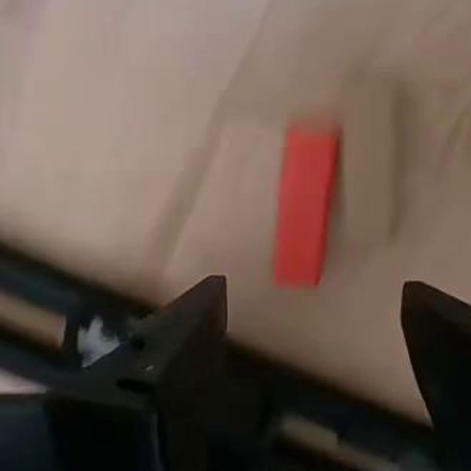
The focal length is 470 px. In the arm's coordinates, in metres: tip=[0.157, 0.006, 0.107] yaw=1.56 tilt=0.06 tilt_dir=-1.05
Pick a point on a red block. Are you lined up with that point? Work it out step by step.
Red block: at (305, 222)
Where the gripper would land: (315, 185)
Error right in the picture ≈ -0.004 m
Error up in the picture ≈ -0.018 m
Picture right, in the arm's axes = (cos(yaw), sin(yaw)) = (cos(1.56), sin(1.56)) = (0.011, 1.000)
Picture up, in the arm's axes = (-sin(yaw), cos(yaw)) = (-1.000, 0.011)
Move = error right · picture right + error up · picture up = -0.004 · (0.011, 1.000) + (-0.018) · (-1.000, 0.011) = (0.018, -0.004) m
Target = tip + move = (0.157, 0.006) + (0.018, -0.004) = (0.175, 0.002) m
Distance to move = √(0.018² + (-0.004)²) = 0.018 m
Lined up (within 0.02 m)? 0.018 < 0.02, so yes
